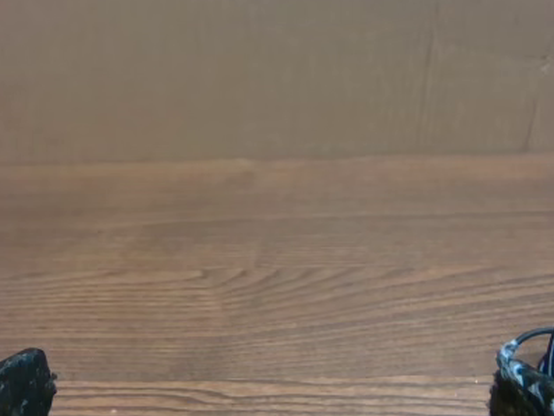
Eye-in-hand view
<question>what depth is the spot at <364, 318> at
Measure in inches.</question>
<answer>13.5in</answer>
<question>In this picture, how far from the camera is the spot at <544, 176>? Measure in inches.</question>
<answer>21.3in</answer>
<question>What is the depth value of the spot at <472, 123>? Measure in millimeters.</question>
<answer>598mm</answer>
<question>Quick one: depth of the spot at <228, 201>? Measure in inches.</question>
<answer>20.4in</answer>
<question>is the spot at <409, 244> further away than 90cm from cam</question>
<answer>nope</answer>
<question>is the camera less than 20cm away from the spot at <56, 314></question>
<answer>nope</answer>
